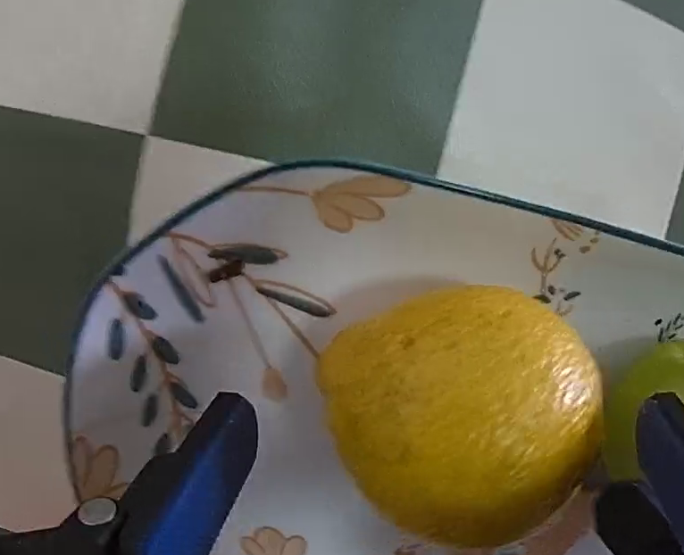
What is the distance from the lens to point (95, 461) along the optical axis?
0.424 feet

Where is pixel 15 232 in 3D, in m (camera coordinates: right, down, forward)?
(-0.095, -0.011, 0.138)

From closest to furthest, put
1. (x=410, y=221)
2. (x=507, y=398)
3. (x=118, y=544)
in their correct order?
(x=118, y=544) < (x=507, y=398) < (x=410, y=221)

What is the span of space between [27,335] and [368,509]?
116 mm

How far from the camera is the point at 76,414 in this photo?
123 millimetres

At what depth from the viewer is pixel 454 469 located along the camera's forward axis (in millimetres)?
103

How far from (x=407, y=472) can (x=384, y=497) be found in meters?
0.010

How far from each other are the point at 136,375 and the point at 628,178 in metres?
0.149

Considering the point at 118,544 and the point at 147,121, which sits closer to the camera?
the point at 118,544

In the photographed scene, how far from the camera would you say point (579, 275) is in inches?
5.27

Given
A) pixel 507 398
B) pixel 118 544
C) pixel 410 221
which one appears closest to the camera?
pixel 118 544

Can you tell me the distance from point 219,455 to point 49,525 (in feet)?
0.383

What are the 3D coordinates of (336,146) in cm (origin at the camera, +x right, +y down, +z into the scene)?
(-0.2, -3.3, 13.8)

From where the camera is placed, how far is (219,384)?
14.3cm

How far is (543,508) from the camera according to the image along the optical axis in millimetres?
107

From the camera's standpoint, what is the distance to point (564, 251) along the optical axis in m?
0.127

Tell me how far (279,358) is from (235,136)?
2.29 inches

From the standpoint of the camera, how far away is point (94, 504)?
0.084 m

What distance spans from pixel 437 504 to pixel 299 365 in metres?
0.054

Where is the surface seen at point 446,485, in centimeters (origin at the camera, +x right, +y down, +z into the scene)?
(2.0, 4.2, 10.4)

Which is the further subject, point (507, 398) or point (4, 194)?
point (4, 194)

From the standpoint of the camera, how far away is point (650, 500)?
0.107m
